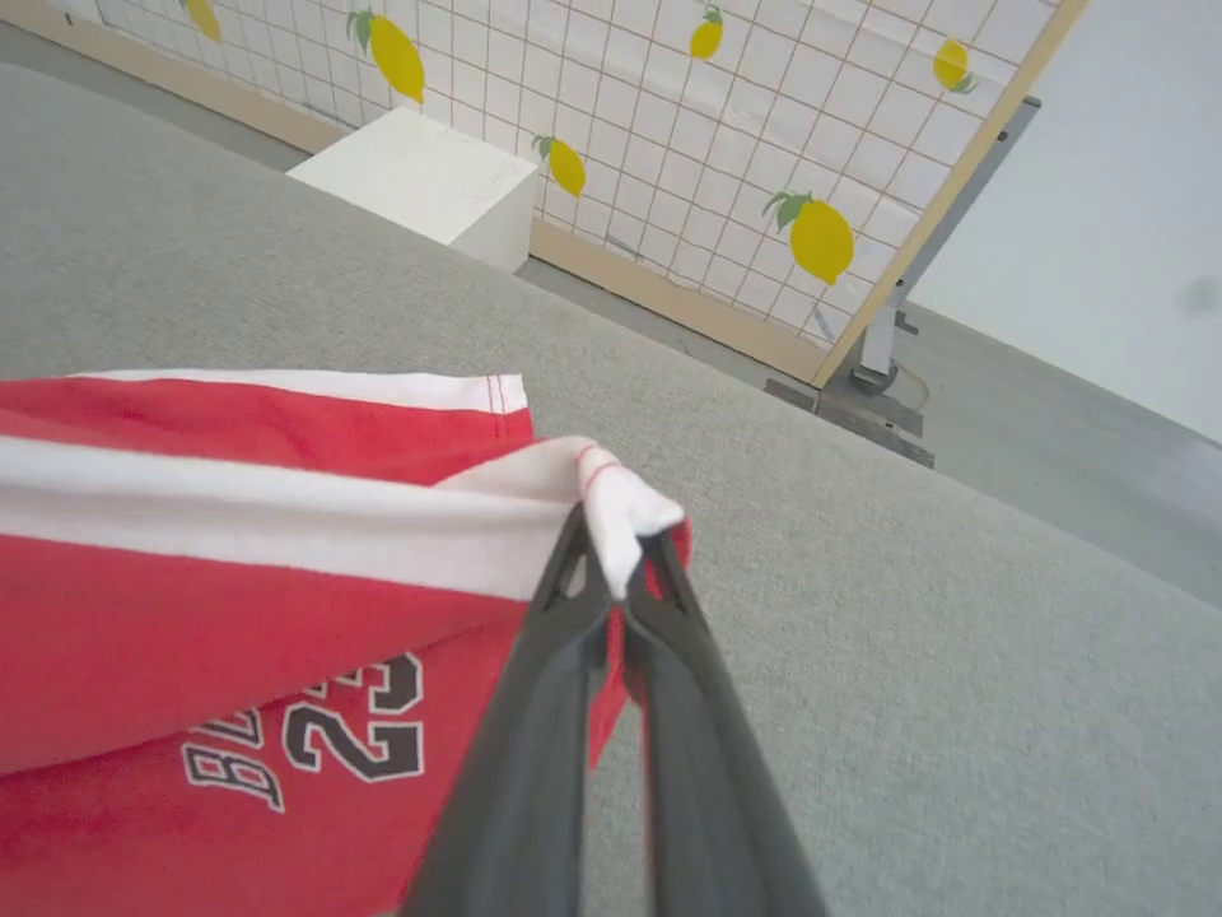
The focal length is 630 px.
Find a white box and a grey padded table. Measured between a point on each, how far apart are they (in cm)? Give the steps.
White box: pixel (419, 180), depth: about 75.9 cm
Grey padded table: pixel (922, 664), depth: about 25.9 cm
Offset in the image plane: about 54.4 cm
Depth offset = 75.9 - 25.9 = 50.0 cm
Straight-line distance = sqrt(offset in the image plane^2 + depth offset^2) = sqrt(54.4^2 + 50.0^2) = 73.9 cm
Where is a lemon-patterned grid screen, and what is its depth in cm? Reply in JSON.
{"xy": [667, 116], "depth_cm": 71.0}
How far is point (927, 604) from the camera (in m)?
0.278
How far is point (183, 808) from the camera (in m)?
0.155
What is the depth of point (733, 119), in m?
0.682
